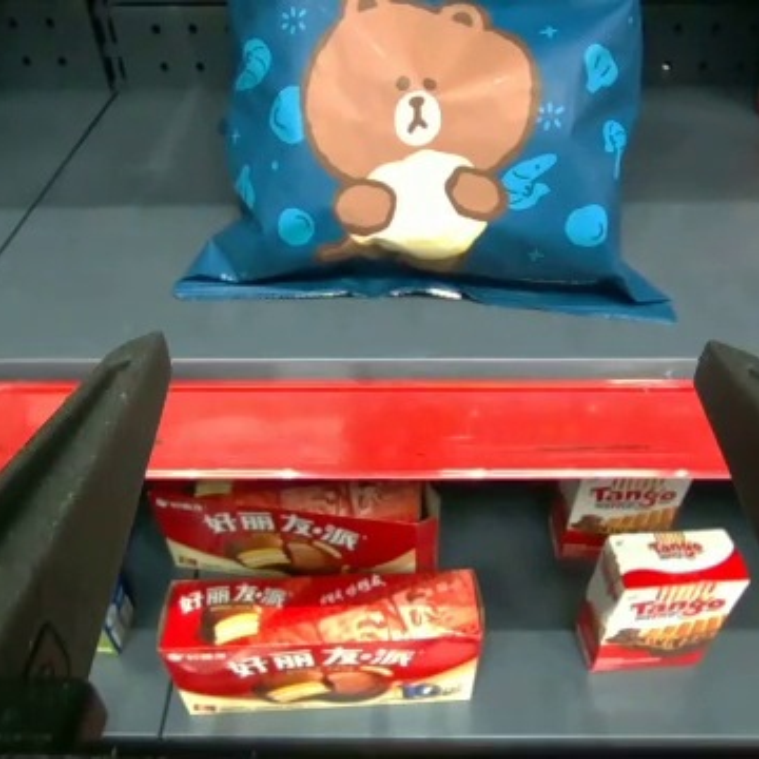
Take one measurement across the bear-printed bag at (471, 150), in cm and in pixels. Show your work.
Physical size ≈ 16.0 cm
Edge pixels: (227, 139), (621, 158)
Apparent size = √((621 − 227)² + (158 − 139)²) = 394 px
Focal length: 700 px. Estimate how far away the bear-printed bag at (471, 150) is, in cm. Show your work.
Distance = focal length × physical size / apparent size = 700 × 16.0 / 394 = 28.4 cm
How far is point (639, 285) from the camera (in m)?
0.31
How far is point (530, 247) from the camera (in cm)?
28.7
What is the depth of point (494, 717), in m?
0.58
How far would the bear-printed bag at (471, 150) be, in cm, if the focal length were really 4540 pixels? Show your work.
Distance = focal length × physical size / apparent size = 4540 × 16.0 / 394 = 184.4 cm
